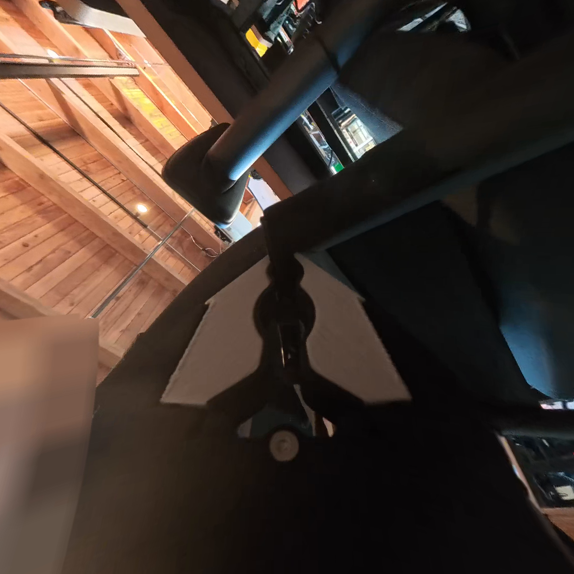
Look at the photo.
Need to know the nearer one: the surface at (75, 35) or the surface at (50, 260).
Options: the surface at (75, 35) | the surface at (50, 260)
the surface at (50, 260)
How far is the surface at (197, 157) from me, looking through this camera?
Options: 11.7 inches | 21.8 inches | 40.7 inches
11.7 inches
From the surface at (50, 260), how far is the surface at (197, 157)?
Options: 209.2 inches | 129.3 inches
129.3 inches
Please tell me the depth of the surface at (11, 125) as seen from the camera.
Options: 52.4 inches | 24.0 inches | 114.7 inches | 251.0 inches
114.7 inches
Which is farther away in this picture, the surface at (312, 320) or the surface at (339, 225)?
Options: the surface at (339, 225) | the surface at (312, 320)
the surface at (339, 225)
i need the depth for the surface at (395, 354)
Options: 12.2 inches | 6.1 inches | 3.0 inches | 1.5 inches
3.0 inches
